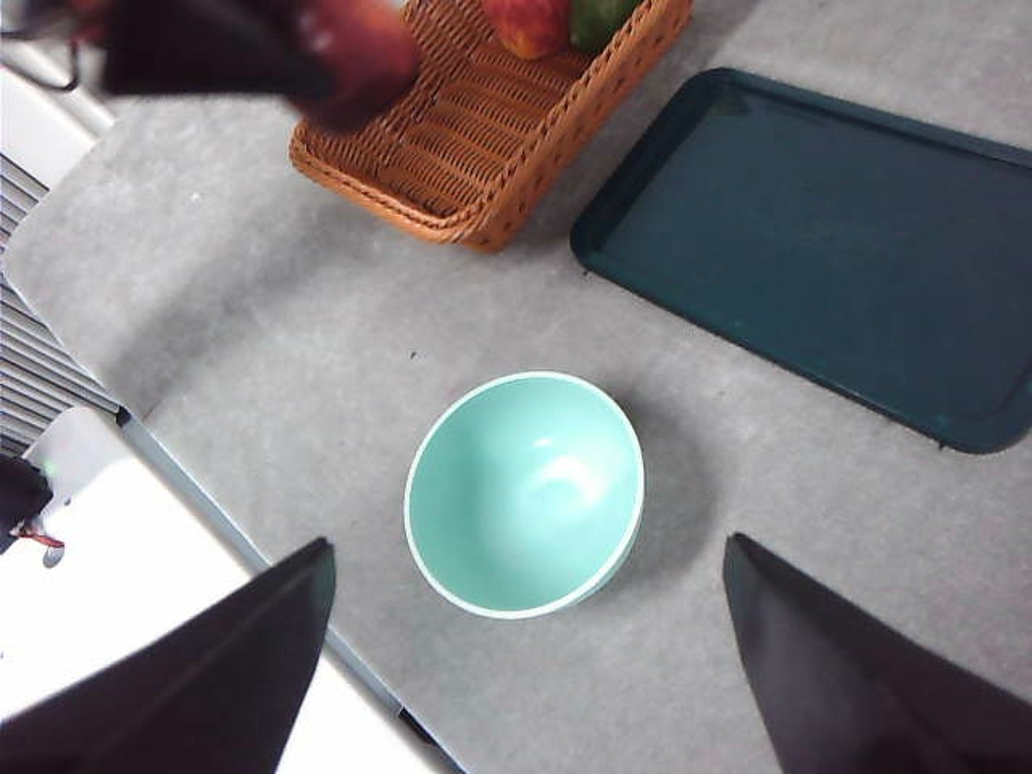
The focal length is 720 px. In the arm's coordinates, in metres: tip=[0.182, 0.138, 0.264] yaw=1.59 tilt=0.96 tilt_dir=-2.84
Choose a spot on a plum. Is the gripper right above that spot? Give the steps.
Plum: at (357, 49)
Going straight down, the gripper lands at: (735, 720)
Offset right in the picture ≈ -0.093 m
Offset up in the picture ≈ 0.234 m
Picture right, in the arm's axes = (cos(yaw), sin(yaw)) = (cos(1.59), sin(1.59)) = (-0.019, 1.000)
Picture up, in the arm's axes = (-sin(yaw), cos(yaw)) = (-1.000, -0.019)
Move = offset right × picture right + offset up × picture up = -0.093 × (-0.019, 1.000) + 0.234 × (-1.000, -0.019) = (-0.232, -0.097) m
Target = tip + move = (0.182, 0.138) + (-0.232, -0.097) = (-0.050, 0.041) m
Length of the move = √((-0.232)² + (-0.097)²) = 0.251 m
Lined up (within 0.02 m)? 0.251 ≥ 0.02, so no
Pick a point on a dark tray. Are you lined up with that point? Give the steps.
Dark tray: at (824, 244)
Going straight down, the gripper lands at: (735, 720)
Offset right in the picture ≈ 0.081 m
Offset up in the picture ≈ 0.232 m
Picture right, in the arm's axes = (cos(yaw), sin(yaw)) = (cos(1.59), sin(1.59)) = (-0.019, 1.000)
Picture up, in the arm's axes = (-sin(yaw), cos(yaw)) = (-1.000, -0.019)
Move = offset right × picture right + offset up × picture up = 0.081 × (-0.019, 1.000) + 0.232 × (-1.000, -0.019) = (-0.234, 0.077) m
Target = tip + move = (0.182, 0.138) + (-0.234, 0.077) = (-0.052, 0.215) m
Length of the move = √((-0.234)² + 0.077²) = 0.246 m
Lined up (within 0.02 m)? 0.246 ≥ 0.02, so no
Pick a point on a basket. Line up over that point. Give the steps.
Basket: at (470, 144)
Going straight down, the gripper lands at: (735, 720)
Offset right in the picture ≈ -0.129 m
Offset up in the picture ≈ 0.375 m
Picture right, in the arm's axes = (cos(yaw), sin(yaw)) = (cos(1.59), sin(1.59)) = (-0.019, 1.000)
Picture up, in the arm's axes = (-sin(yaw), cos(yaw)) = (-1.000, -0.019)
Move = offset right × picture right + offset up × picture up = -0.129 × (-0.019, 1.000) + 0.375 × (-1.000, -0.019) = (-0.373, -0.136) m
Target = tip + move = (0.182, 0.138) + (-0.373, -0.136) = (-0.191, 0.002) m
Length of the move = √((-0.373)² + (-0.136)²) = 0.397 m
Lined up before moving (within 0.02 m)? 0.397 ≥ 0.02, so no
